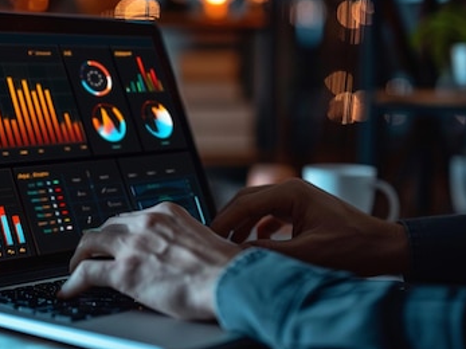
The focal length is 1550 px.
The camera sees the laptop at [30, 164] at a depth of 119.5 cm.
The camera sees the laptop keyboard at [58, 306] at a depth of 103.0 cm.
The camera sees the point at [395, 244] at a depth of 114.5 cm.
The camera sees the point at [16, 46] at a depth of 123.7 cm.
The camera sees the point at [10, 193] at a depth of 116.6 cm.
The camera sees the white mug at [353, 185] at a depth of 149.8 cm.
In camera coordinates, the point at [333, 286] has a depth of 95.0 cm.
